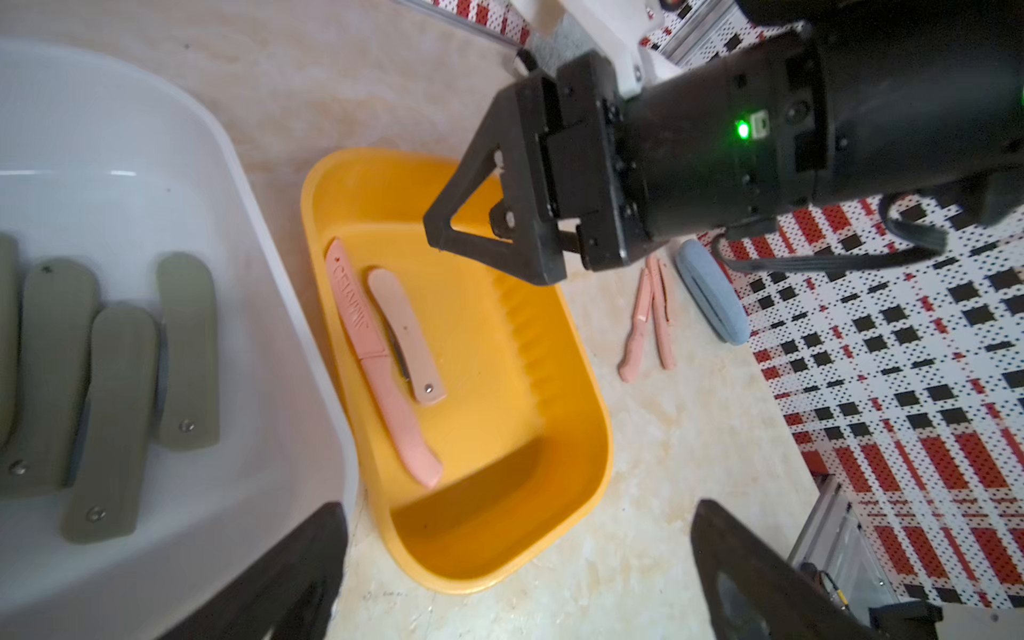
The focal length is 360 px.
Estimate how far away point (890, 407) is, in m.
0.517
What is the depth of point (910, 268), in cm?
48.3
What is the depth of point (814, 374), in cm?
58.1
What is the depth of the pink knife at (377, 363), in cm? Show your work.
Physical span ≈ 16.5 cm
Edge pixels: (328, 250), (432, 487)
Span in the image = sqrt((432 - 328)^2 + (487 - 250)^2) = 259 px
Distance = focal length * physical span / span in the image = 360 * 16.5 / 259 = 22.9 cm
